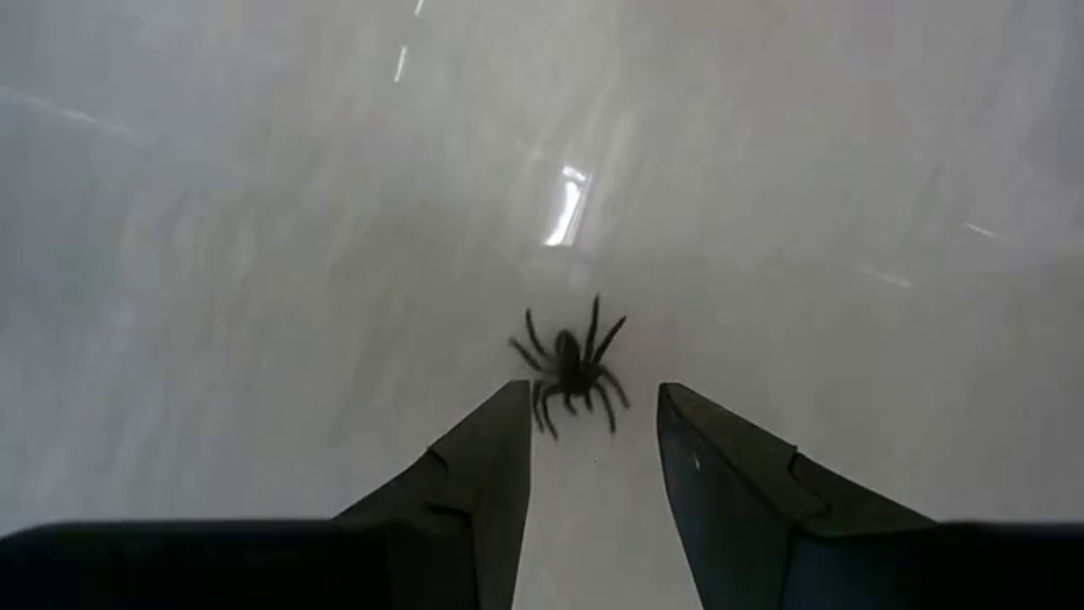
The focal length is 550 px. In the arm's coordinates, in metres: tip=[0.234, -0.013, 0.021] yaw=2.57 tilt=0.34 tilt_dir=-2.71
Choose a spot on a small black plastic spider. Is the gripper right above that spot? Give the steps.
Small black plastic spider: at (573, 371)
Spot straight below the gripper: (568, 382)
Gap right in the image ≈ 0.002 m
Gap up in the image ≈ 0.002 m
Image right, in the arm's axes = (cos(yaw), sin(yaw)) = (cos(2.57), sin(2.57)) = (-0.841, 0.541)
Image up, in the arm's axes = (-sin(yaw), cos(yaw)) = (-0.541, -0.841)
Move = gap right · image right + gap up · image up = 0.002 · (-0.841, 0.541) + 0.002 · (-0.541, -0.841) = (-0.003, -0.001) m
New position = tip + move = (0.234, -0.013) + (-0.003, -0.001) = (0.231, -0.014) m
Length of the move = √((-0.003)² + (-0.001)²) = 0.003 m
Lined up (within 0.02 m)? 0.003 < 0.02, so yes
